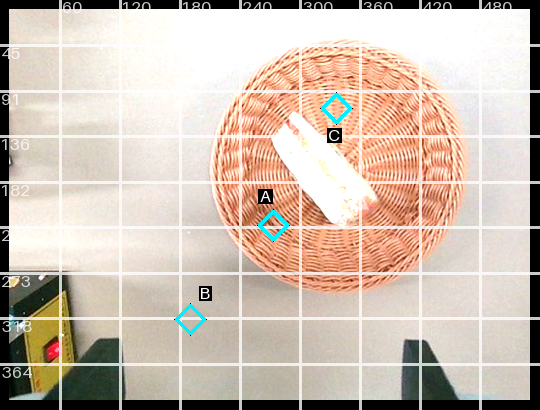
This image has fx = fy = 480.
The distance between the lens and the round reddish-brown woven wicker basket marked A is 23.8 inches.
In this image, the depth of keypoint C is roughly 22.4 inches.
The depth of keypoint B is 25.9 inches.
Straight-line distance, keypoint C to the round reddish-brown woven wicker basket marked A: 6.5 inches.
